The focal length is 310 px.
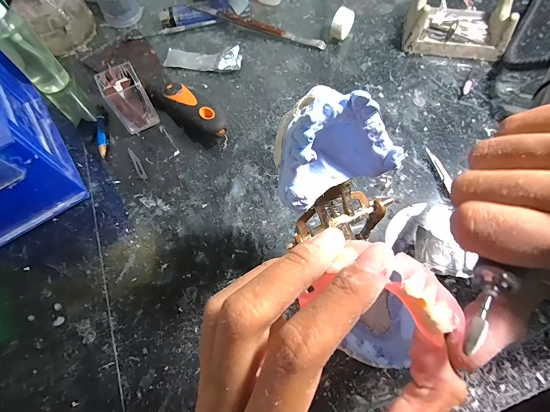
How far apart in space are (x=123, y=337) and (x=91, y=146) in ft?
0.621

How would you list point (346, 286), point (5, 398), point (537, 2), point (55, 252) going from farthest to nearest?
point (537, 2), point (55, 252), point (5, 398), point (346, 286)

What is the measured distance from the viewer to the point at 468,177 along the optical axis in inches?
5.05

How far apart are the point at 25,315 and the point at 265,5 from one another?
40.9 cm

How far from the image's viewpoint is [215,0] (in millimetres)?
374

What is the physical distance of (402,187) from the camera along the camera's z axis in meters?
0.274

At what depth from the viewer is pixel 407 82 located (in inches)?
12.64

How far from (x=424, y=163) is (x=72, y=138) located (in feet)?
1.132

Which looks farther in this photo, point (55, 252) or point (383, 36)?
point (383, 36)

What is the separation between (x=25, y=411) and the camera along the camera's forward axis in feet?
0.708

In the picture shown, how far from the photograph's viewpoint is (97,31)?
0.375m

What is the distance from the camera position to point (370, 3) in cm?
37.6

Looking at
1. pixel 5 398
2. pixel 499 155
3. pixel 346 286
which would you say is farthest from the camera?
pixel 5 398

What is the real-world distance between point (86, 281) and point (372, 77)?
33.3 centimetres

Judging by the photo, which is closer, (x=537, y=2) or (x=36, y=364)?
(x=36, y=364)

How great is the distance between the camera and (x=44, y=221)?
0.270 meters

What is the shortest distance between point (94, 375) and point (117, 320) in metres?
0.038

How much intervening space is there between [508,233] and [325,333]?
0.251ft

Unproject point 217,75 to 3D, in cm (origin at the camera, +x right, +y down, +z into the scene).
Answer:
(-6.2, -14.4, 33.8)

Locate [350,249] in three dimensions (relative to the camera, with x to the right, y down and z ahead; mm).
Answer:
(28, 16, 113)

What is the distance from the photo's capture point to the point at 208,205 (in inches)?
10.82

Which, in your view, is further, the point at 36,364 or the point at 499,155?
the point at 36,364

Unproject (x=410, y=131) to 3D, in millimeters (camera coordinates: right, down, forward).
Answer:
(131, -71, 297)
